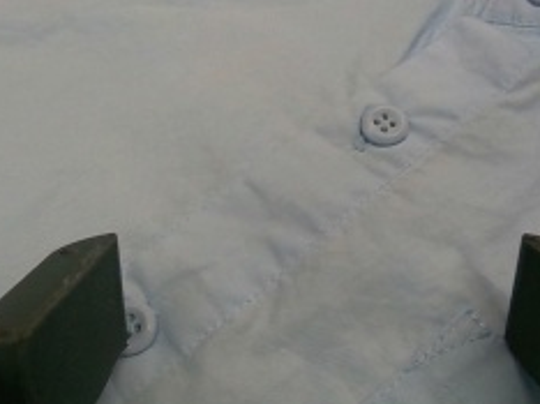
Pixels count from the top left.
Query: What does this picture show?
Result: A close-up of pale blue, wrinkled fabric with stitched seams and buttons, like a shirt, with two dark gripper fingers at the lower edges.
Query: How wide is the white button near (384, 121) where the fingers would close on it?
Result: 1.2 cm
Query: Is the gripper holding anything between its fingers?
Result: No, its fingers are apart
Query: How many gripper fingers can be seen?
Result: Two
